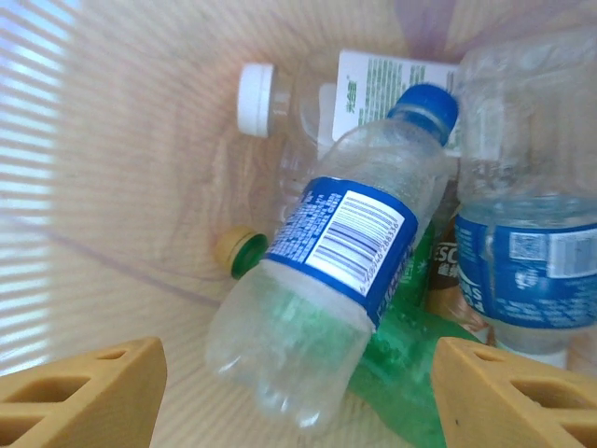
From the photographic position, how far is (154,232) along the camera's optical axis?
178 mm

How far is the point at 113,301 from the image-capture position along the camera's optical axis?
0.15m

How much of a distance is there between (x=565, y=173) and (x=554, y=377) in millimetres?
101

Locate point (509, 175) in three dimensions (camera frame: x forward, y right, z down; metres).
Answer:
(0.151, 0.088, -0.019)

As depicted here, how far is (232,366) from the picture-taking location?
0.443 feet

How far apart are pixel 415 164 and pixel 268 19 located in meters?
0.10

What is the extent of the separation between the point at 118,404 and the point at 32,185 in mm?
87

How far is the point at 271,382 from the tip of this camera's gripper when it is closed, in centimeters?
4.7

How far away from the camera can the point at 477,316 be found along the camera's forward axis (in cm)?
21.0

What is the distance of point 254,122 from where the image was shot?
20.6 cm

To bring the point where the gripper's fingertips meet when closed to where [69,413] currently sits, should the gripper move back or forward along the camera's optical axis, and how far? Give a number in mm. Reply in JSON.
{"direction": "back", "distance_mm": 35}

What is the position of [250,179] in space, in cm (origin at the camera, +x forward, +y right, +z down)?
(25.0, -3.1, -2.9)

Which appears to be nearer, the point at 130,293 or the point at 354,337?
the point at 354,337

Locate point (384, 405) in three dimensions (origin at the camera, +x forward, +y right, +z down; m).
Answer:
(0.181, 0.044, 0.091)

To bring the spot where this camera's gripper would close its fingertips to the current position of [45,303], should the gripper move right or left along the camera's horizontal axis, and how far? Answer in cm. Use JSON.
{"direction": "left", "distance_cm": 8.8}

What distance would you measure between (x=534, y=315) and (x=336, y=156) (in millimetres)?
109

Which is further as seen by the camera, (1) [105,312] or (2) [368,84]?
(2) [368,84]

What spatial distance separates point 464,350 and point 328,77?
169 millimetres

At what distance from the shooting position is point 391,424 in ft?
0.60

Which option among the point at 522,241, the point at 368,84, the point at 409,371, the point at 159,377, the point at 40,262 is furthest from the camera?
the point at 368,84

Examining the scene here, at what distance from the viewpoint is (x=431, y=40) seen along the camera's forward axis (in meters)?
0.19

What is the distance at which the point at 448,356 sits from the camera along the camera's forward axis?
8.5 centimetres

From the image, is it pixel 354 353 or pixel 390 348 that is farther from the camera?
pixel 390 348

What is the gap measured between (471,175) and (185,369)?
17.0 centimetres

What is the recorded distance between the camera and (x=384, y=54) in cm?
20.6

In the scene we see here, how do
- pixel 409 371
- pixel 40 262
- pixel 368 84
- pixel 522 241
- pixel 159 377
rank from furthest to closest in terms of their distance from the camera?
1. pixel 368 84
2. pixel 409 371
3. pixel 522 241
4. pixel 40 262
5. pixel 159 377

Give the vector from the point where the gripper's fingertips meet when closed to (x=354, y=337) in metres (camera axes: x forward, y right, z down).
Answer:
(0.038, 0.020, 0.008)
